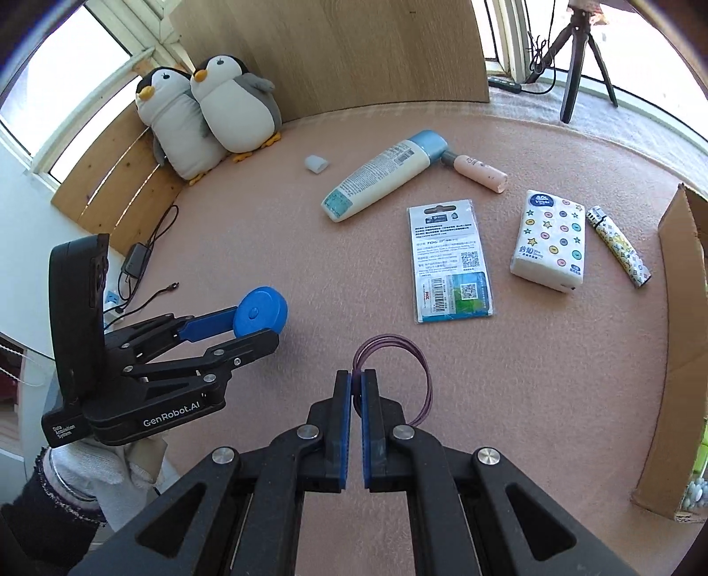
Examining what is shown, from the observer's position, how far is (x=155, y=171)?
1.457 ft

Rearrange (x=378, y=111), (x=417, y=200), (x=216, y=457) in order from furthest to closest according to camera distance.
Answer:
1. (x=378, y=111)
2. (x=417, y=200)
3. (x=216, y=457)

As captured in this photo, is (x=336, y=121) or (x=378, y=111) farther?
(x=336, y=121)

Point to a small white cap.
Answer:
(315, 163)

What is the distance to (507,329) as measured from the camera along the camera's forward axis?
0.562ft

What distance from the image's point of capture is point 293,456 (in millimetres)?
67

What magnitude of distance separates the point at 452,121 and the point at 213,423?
44.8 cm

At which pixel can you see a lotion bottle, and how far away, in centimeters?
(380, 175), 24.0 centimeters

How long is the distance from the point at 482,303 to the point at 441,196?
0.117m

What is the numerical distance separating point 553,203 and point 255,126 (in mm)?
452

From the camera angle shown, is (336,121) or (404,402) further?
(336,121)

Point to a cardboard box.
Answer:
(683, 319)

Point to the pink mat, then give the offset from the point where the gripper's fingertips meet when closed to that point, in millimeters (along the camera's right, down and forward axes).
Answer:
(309,247), offset (-47, -97, 138)

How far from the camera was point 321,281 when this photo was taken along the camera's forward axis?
24.5cm

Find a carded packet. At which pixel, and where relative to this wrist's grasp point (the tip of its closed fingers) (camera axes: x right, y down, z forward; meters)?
(449, 262), offset (0.071, -0.072, 0.070)

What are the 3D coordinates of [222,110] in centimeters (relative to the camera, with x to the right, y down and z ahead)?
(-22.5, -33.6, 33.3)

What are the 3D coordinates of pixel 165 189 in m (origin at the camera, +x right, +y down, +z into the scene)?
(-0.441, -0.275, 0.479)

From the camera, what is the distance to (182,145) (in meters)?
0.395

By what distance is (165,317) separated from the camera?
195 millimetres

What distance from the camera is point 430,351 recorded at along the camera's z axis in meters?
0.187

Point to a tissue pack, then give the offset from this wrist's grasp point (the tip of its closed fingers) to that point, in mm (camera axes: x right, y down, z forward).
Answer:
(551, 241), offset (137, -83, 23)

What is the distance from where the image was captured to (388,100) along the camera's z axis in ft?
1.122

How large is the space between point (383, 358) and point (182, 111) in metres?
0.567
